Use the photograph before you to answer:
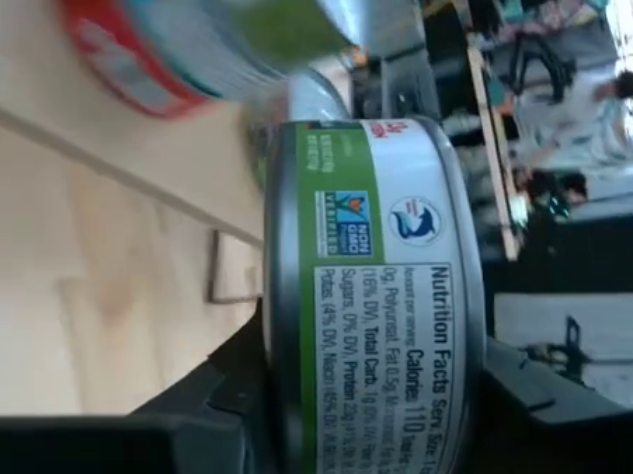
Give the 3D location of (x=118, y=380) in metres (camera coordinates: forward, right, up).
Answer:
(0.332, -0.146, -0.106)

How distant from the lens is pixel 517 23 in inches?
99.73

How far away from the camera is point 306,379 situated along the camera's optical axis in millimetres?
71

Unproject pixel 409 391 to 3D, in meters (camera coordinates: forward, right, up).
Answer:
(0.072, 0.015, -0.025)

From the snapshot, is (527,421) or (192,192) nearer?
(527,421)

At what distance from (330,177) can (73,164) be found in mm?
308

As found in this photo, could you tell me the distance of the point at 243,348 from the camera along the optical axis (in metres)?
0.080

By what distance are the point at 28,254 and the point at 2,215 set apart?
0.094ft

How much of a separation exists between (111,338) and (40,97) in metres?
0.222

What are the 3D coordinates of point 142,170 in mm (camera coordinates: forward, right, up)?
(196, -75, 29)

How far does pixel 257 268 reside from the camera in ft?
1.677

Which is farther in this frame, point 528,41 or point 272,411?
point 528,41

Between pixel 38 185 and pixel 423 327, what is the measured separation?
31.0 centimetres

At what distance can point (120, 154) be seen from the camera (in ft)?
0.612

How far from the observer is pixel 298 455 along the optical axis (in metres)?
0.074

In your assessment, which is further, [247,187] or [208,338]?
[208,338]

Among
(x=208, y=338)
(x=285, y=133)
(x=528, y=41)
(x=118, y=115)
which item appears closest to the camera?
(x=285, y=133)

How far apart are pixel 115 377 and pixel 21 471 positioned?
1.084ft

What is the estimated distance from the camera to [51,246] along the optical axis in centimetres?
30.3

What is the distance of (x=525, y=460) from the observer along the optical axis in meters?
0.062

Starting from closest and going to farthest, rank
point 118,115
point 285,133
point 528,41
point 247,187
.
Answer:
1. point 285,133
2. point 118,115
3. point 247,187
4. point 528,41

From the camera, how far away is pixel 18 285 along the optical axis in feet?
0.921
